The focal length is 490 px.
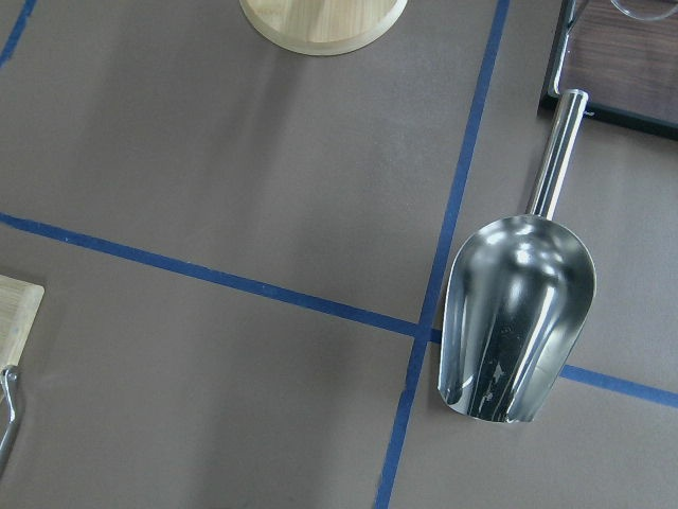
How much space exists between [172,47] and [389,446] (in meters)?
0.367

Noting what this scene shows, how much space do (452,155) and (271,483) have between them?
28.3 centimetres

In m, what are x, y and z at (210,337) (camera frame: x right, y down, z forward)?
(-0.098, 0.064, 0.370)

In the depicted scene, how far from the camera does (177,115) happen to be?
1.328ft

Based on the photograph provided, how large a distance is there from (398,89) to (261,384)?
0.259 metres

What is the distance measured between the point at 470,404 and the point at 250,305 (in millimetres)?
177

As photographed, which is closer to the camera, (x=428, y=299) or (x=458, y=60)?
(x=428, y=299)

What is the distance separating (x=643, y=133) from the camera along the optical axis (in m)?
0.393

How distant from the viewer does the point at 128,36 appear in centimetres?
41.9

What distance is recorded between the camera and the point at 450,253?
0.379 metres

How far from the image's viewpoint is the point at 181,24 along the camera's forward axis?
1.379 feet

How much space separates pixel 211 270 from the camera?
1.247 ft

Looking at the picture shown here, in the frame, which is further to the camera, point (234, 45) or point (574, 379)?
point (234, 45)

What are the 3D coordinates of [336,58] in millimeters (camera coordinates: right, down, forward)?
(-3, -163, 411)

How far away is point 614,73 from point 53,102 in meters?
0.464

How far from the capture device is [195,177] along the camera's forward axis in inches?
15.52

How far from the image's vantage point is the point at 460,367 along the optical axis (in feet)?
1.144

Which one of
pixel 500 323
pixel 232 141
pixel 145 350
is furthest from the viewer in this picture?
pixel 232 141

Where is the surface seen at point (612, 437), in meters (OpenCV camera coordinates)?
(0.196, 0.133, 0.352)

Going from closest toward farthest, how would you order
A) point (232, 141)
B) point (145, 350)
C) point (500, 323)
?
point (500, 323), point (145, 350), point (232, 141)

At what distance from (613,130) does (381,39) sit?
0.204m

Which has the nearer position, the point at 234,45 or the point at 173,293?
the point at 173,293

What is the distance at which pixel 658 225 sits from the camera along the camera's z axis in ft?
1.243
